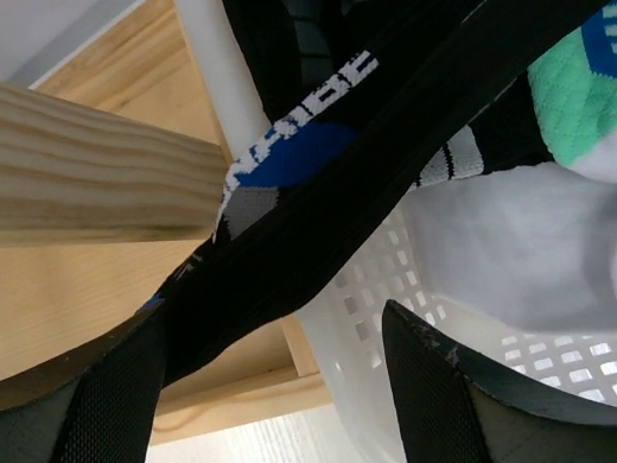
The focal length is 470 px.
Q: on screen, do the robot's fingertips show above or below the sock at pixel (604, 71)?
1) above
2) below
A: 2)
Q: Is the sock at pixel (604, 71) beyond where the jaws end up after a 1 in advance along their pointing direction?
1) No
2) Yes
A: 2)
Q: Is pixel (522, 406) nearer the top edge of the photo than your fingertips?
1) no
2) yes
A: 1)
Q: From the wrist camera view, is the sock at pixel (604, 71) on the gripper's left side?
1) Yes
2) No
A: 2)
